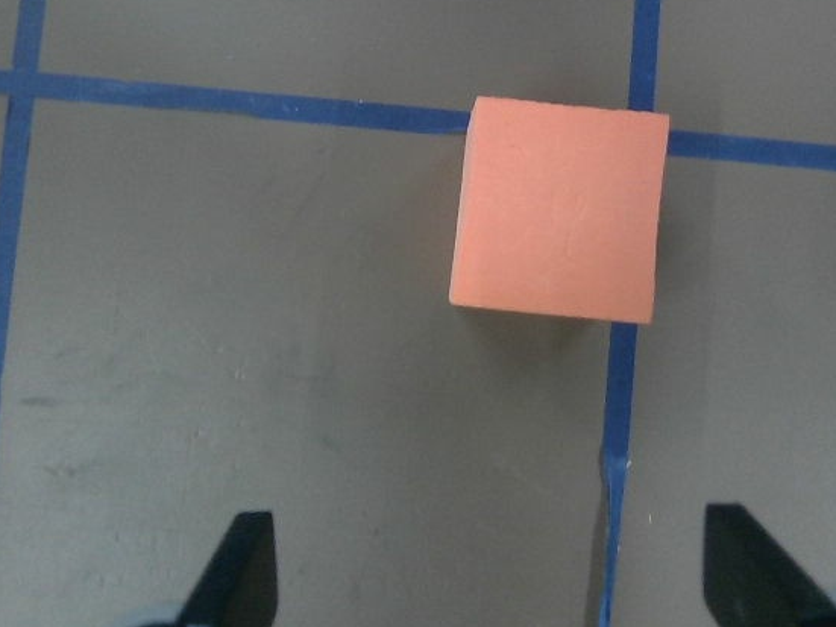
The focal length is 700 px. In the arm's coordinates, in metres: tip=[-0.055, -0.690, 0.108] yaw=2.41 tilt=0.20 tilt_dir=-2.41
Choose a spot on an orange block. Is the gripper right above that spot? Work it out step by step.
Orange block: at (562, 181)
Spot straight below the gripper: (461, 452)
Error right in the picture ≈ 0.029 m
Error up in the picture ≈ 0.089 m
Picture right, in the arm's axes = (cos(yaw), sin(yaw)) = (cos(2.41), sin(2.41)) = (-0.744, 0.668)
Picture up, in the arm's axes = (-sin(yaw), cos(yaw)) = (-0.668, -0.744)
Move = error right × picture right + error up × picture up = 0.029 × (-0.744, 0.668) + 0.089 × (-0.668, -0.744) = (-0.081, -0.047) m
Goal = tip + move = (-0.055, -0.690) + (-0.081, -0.047) = (-0.136, -0.737) m
Length of the move = √((-0.081)² + (-0.047)²) = 0.094 m
Lined up (within 0.02 m)? 0.094 ≥ 0.02, so no
